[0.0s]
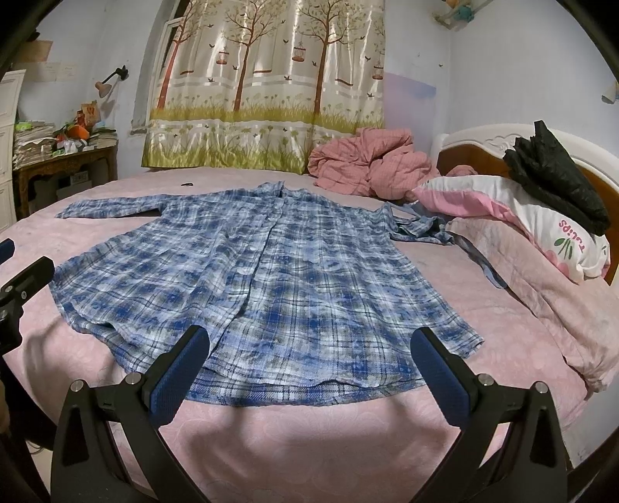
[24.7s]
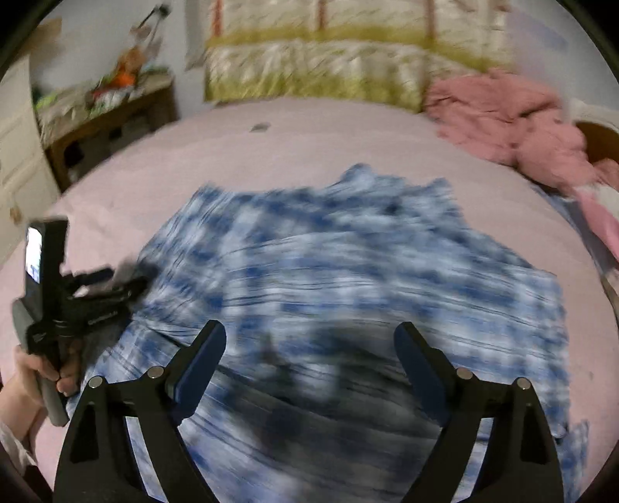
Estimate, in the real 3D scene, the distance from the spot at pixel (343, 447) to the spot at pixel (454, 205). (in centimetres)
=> Around 33.2 cm
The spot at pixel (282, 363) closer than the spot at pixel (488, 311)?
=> Yes
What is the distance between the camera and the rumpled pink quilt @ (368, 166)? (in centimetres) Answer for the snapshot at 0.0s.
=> Around 105.8 cm
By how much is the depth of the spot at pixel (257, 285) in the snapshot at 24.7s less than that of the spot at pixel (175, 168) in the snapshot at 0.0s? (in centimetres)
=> 111.5 cm
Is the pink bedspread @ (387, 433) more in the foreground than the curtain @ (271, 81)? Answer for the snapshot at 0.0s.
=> Yes
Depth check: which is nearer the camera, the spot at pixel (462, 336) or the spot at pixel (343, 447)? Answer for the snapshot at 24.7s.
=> The spot at pixel (343, 447)
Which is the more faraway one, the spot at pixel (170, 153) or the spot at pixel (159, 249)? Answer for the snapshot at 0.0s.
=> The spot at pixel (170, 153)
